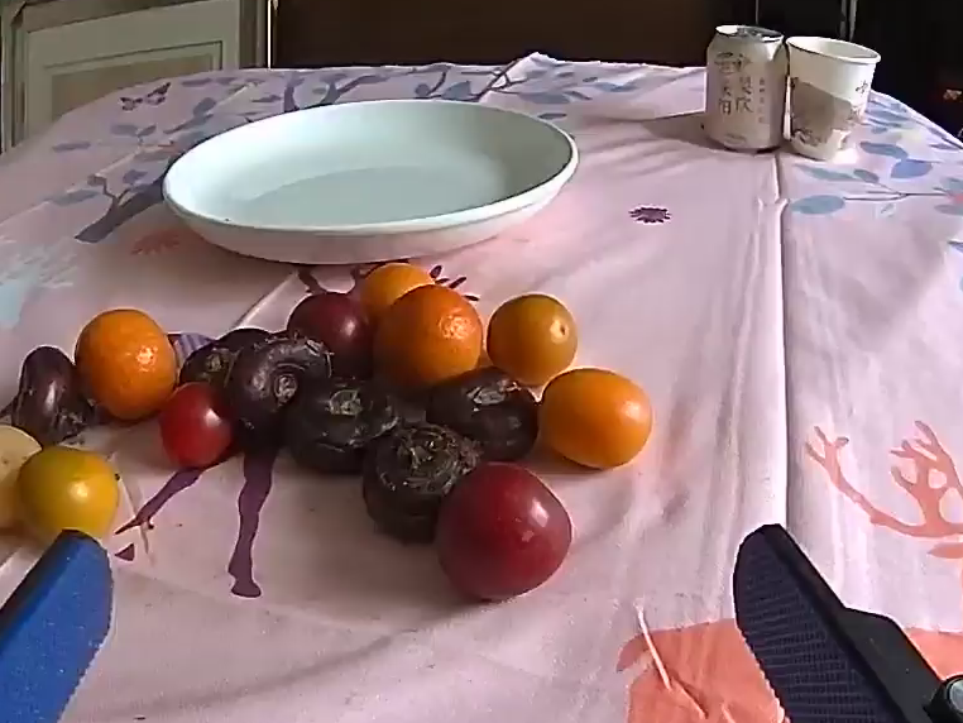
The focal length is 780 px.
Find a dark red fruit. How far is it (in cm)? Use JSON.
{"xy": [501, 541], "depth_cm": 21.0}
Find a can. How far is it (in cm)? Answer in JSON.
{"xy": [747, 57], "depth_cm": 51.8}
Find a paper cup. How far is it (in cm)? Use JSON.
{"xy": [832, 73], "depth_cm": 48.5}
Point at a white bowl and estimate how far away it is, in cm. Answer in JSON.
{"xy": [360, 182], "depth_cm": 51.3}
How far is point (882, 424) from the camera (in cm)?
27.2
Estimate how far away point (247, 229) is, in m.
0.384
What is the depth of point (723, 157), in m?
0.539
